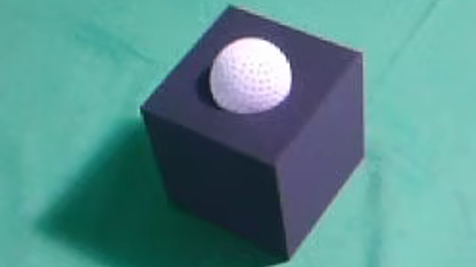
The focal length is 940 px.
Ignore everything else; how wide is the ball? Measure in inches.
1.5 inches

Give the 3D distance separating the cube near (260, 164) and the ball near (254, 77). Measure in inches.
Best guess: 1.7 inches.

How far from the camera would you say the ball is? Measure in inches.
About 17.7 inches from the camera.

